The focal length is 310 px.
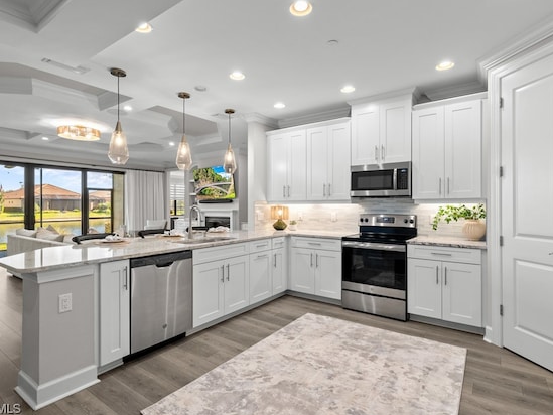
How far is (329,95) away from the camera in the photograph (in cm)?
402

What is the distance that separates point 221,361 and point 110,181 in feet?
27.7

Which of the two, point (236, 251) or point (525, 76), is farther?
point (236, 251)

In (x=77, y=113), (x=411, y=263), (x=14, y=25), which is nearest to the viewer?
(x=14, y=25)

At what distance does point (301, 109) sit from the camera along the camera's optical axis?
181 inches

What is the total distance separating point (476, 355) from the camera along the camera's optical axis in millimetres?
2759

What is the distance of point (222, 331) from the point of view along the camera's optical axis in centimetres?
327

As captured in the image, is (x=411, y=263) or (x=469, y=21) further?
(x=411, y=263)

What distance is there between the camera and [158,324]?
2821 millimetres

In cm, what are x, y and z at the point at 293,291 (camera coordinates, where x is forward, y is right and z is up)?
(456, 25, -124)

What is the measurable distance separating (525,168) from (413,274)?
4.95 feet

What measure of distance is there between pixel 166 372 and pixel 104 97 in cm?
377

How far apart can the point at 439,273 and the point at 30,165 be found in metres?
9.07

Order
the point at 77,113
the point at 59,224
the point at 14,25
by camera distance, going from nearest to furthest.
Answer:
1. the point at 14,25
2. the point at 77,113
3. the point at 59,224

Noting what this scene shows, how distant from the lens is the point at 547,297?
2511mm

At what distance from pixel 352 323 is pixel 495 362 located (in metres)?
1.21

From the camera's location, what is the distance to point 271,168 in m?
5.04

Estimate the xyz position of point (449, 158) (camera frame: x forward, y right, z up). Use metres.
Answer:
(3.54, 1.99, 0.56)

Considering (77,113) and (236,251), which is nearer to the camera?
(236,251)

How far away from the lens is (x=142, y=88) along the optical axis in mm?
3628

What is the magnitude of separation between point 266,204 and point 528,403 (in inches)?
152

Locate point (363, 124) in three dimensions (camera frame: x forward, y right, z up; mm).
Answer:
(4145, 1167, 1122)

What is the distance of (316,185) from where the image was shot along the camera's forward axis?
460 cm
